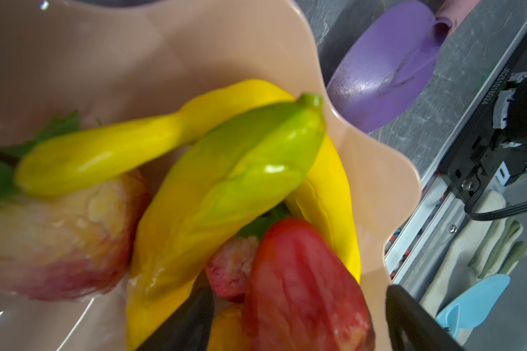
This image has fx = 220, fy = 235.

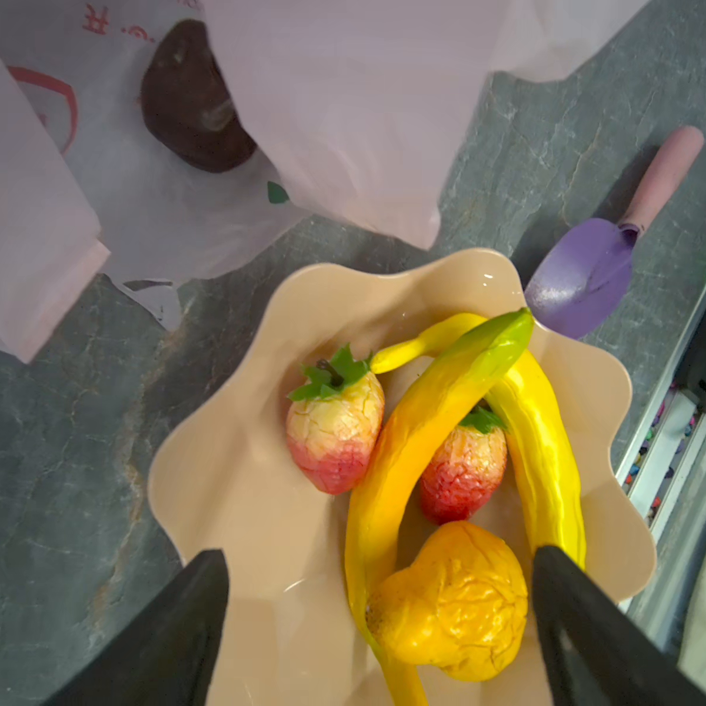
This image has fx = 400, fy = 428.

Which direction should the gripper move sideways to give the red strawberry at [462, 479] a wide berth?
left
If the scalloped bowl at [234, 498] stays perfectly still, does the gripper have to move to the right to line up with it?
no
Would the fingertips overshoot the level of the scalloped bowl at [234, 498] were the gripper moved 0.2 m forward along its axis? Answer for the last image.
yes
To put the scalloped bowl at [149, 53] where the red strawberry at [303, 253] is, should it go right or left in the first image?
right
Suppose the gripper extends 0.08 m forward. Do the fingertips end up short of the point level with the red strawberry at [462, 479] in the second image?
yes
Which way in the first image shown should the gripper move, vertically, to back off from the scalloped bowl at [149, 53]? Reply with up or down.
down
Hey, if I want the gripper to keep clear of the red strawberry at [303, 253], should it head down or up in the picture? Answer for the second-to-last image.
down
